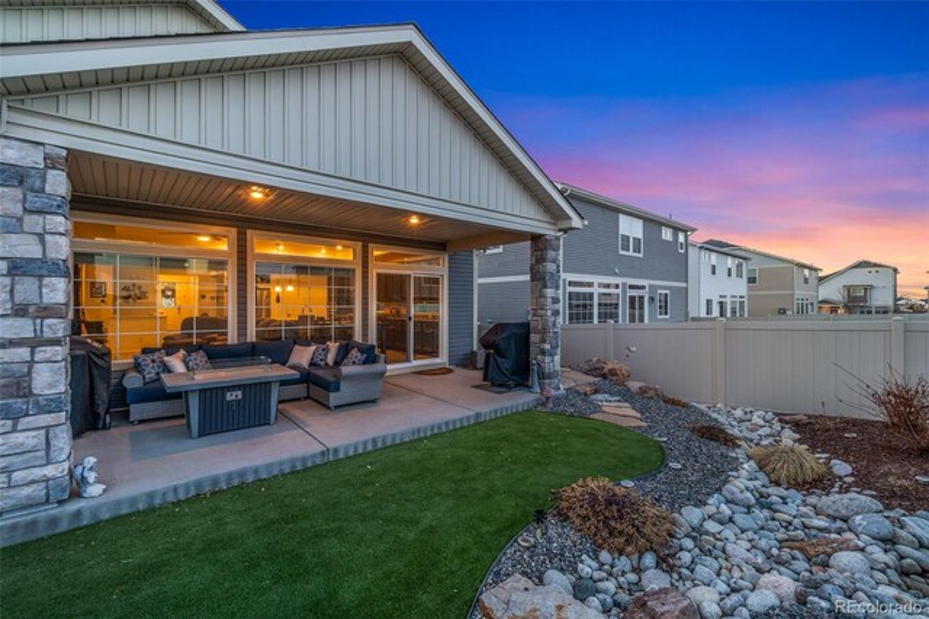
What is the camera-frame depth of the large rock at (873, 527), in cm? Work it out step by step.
Edge pixels: (849, 519), (894, 534)
True size parallel to the image plane ≈ 36.6 cm
Size in pixels = √((894 - 849)² + (534 - 519)²) = 47 px
Focal length ≈ 400 px
Distance = focal length × true size / size in pixels = 400 × 36.6 / 47 = 311.5 cm
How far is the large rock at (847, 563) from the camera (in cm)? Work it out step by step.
Edge pixels: (828, 562), (870, 564)
True size parallel to the image plane ≈ 28.3 cm
Size in pixels = √((870 - 828)² + (564 - 562)²) = 42 px
Distance = focal length × true size / size in pixels = 400 × 28.3 / 42 = 269.5 cm
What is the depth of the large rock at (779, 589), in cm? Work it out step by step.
Edge pixels: (757, 580), (796, 598)
True size parallel to the image plane ≈ 26.7 cm
Size in pixels = √((796 - 757)² + (598 - 580)²) = 43 px
Distance = focal length × true size / size in pixels = 400 × 26.7 / 43 = 248.4 cm
